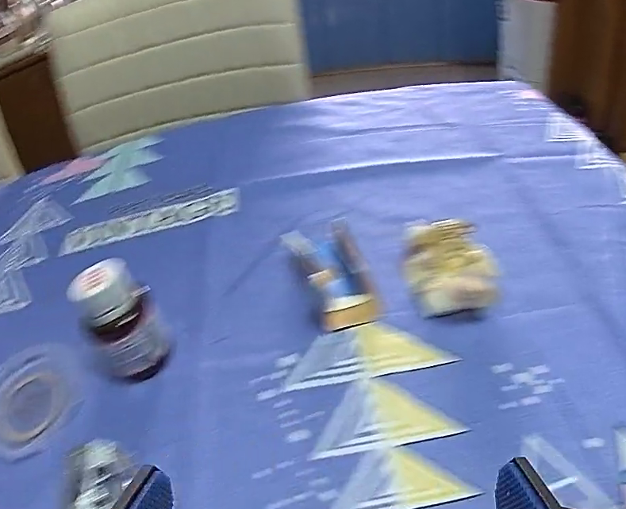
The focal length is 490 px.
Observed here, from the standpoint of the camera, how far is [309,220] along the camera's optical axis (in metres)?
0.39

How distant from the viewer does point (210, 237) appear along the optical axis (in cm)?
39.1

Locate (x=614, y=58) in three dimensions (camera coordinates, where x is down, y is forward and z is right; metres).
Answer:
(-0.782, 1.465, 1.089)

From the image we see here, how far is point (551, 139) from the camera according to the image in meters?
0.46

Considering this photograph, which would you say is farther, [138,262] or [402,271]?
[138,262]

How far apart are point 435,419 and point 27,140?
5.165ft

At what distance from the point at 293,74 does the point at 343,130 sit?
0.825 ft

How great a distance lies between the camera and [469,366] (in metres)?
0.26

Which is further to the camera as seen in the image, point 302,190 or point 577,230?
point 302,190

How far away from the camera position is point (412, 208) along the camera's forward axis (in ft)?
1.26

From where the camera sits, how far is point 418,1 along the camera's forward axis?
2714 millimetres

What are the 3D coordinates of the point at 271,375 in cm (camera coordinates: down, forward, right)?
(7.0, 27.5, -2.4)

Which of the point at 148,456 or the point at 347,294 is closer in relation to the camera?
the point at 148,456

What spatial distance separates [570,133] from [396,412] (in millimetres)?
393

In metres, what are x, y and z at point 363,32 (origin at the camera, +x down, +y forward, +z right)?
(-1.408, 2.848, 0.300)

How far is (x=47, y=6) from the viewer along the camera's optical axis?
4.464 ft

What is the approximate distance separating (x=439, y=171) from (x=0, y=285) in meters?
0.42

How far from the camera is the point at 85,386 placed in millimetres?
287

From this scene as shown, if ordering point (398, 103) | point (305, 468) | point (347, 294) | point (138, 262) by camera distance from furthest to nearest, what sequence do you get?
point (398, 103)
point (138, 262)
point (347, 294)
point (305, 468)

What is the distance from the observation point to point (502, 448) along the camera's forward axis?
0.22 meters

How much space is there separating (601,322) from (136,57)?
70.8 centimetres

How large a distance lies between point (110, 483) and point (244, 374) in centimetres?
10.1

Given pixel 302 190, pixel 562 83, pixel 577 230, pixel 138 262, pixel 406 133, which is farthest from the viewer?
pixel 562 83
